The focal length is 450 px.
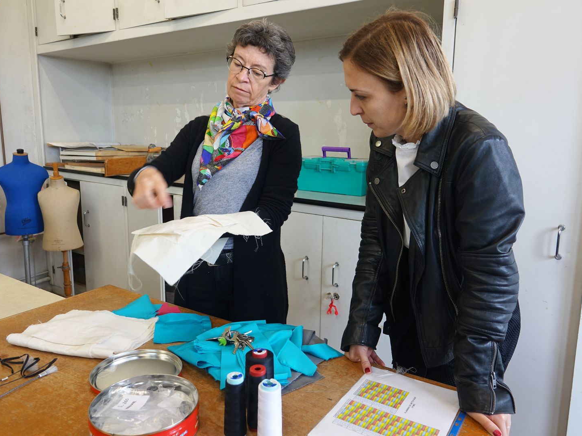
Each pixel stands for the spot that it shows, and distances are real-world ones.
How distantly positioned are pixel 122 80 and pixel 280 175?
2.73 m

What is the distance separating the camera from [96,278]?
10.7 ft

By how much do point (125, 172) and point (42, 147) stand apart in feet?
2.62

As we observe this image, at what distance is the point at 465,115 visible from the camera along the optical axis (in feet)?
3.02

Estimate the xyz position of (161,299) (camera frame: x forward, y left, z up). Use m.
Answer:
(2.80, 0.80, -0.51)

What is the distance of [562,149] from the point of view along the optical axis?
1408 mm

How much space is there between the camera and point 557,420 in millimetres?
1539

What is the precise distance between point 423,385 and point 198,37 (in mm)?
2310

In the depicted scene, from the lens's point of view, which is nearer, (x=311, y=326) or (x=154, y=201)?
(x=154, y=201)

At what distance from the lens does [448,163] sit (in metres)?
0.91

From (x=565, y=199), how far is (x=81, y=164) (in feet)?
9.59

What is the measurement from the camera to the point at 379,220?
1089 millimetres

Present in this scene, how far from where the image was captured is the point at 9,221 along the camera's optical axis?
2900 mm

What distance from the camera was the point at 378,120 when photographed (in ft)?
3.10

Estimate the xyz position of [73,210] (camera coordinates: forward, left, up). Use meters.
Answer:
(2.96, 1.42, 0.05)

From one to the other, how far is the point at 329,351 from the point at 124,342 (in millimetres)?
470

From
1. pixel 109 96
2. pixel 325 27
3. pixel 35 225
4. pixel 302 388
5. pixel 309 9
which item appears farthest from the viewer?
pixel 109 96

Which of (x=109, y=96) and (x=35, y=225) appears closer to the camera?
(x=35, y=225)

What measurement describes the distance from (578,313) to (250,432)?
1.23 meters

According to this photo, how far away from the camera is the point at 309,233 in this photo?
2.10 metres

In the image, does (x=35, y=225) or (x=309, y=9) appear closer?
(x=309, y=9)

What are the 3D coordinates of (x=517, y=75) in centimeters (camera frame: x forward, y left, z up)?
(146, -75, 47)

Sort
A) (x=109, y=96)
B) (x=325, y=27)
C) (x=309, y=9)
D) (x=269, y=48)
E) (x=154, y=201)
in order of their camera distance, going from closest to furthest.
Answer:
(x=154, y=201) < (x=269, y=48) < (x=309, y=9) < (x=325, y=27) < (x=109, y=96)
